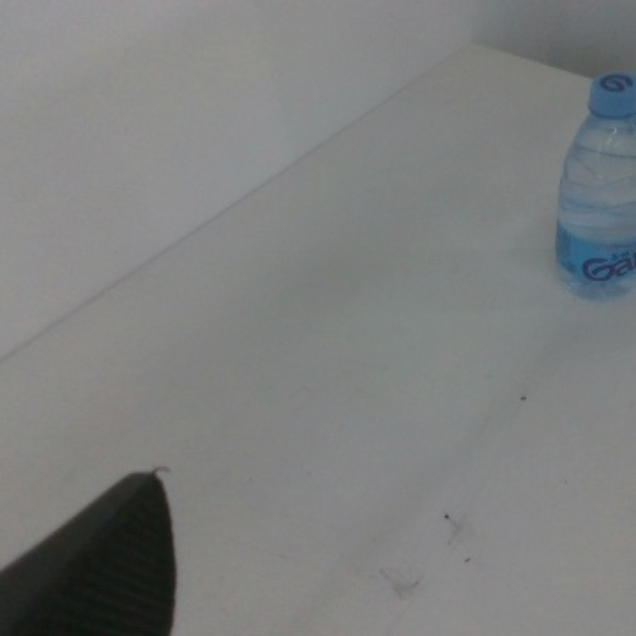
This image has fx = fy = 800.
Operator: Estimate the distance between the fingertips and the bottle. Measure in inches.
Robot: 17.2 in away.
